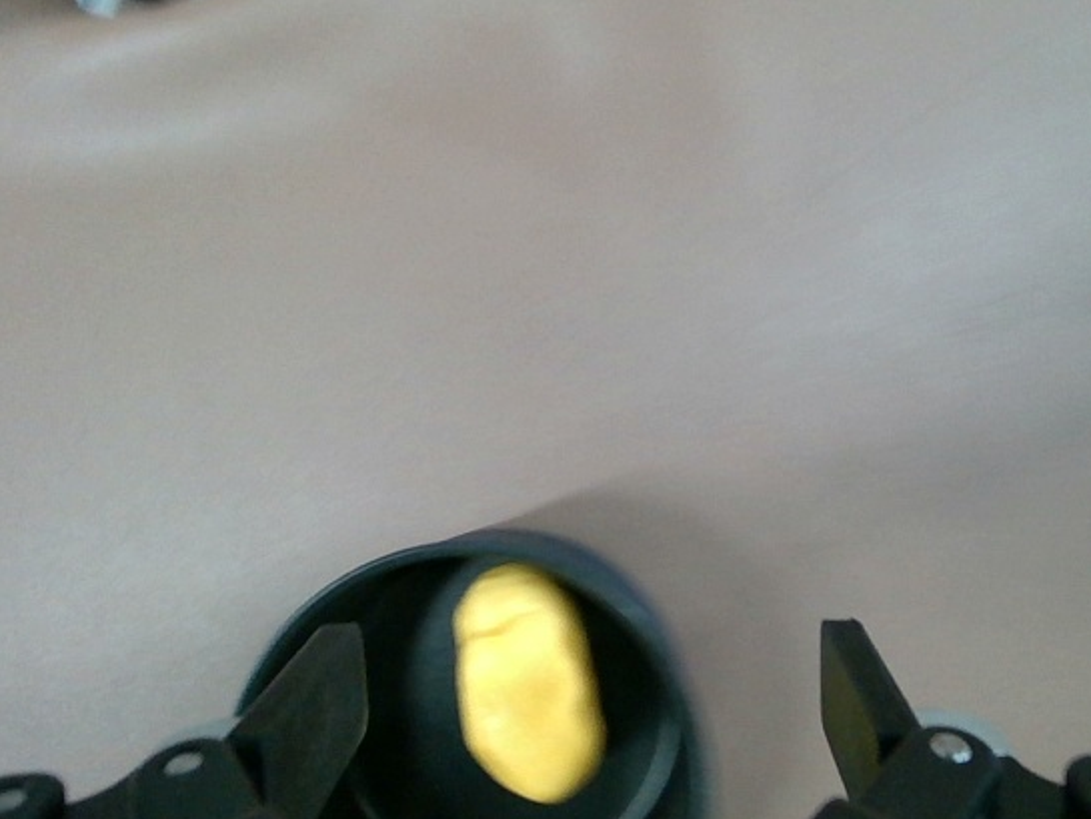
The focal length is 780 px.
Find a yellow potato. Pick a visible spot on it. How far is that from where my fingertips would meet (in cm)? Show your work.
Where the fingertips would meet: pixel (592, 633), depth ≈ 16.4 cm
Yellow potato: pixel (533, 729), depth ≈ 29.2 cm
Ahead = object depth − fingertip depth = 29.2 − 16.4 = 12.8 cm
Right of the fingertips ≈ -3.1 cm
Down from the fingertips ≈ 8.3 cm
Straight-line distance = √(ahead² + right² + down²) = √(12.8² + (-3.1)² + 8.3²) = 15.6 cm
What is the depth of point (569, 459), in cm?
35.3
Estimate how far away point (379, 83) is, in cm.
37.3
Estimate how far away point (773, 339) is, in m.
0.36
